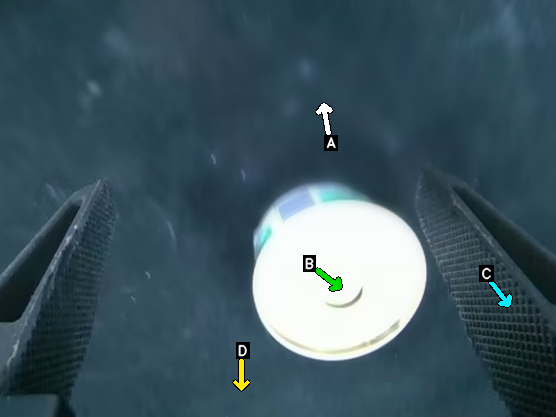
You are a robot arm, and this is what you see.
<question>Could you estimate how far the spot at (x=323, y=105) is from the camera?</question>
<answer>17.6 cm.</answer>
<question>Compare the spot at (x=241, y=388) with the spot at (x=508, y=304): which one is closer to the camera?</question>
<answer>The spot at (x=508, y=304).</answer>
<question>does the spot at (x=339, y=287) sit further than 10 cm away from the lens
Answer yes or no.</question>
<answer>Yes.</answer>
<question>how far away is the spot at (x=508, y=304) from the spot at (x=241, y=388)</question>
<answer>15.7 cm.</answer>
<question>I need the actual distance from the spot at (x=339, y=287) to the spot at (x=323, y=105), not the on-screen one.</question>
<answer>7.4 cm.</answer>
